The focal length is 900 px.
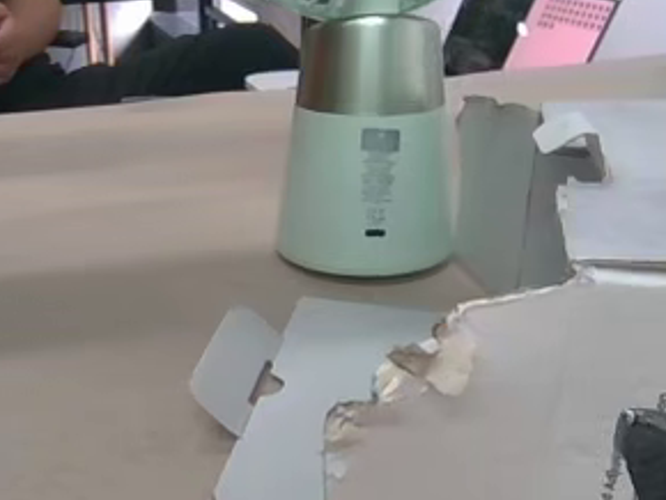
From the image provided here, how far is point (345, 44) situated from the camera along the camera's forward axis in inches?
14.97

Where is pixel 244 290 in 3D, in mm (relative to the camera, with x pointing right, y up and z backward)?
(-39, -18, -388)

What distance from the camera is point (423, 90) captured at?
387 millimetres

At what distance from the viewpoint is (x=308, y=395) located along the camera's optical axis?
309 millimetres

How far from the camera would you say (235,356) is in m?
0.332

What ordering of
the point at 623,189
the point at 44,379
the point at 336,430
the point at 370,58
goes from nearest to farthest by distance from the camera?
the point at 336,430
the point at 623,189
the point at 44,379
the point at 370,58

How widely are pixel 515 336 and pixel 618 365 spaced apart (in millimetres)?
28

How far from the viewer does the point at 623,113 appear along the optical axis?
12.29 inches

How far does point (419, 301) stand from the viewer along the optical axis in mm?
383

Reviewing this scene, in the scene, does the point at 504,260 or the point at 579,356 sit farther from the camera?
the point at 504,260

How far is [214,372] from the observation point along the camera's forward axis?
0.320 metres

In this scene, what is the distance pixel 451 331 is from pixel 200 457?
0.116 meters

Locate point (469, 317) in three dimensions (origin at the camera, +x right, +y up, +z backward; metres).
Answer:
(0.028, -0.015, -0.194)

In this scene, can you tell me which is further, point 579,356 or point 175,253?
point 175,253

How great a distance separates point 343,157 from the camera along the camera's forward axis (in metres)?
0.386

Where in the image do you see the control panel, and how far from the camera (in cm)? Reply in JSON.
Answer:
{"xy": [377, 180], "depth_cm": 38.5}

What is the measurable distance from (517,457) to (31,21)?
114.1 centimetres

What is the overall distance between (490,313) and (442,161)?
8.29 inches
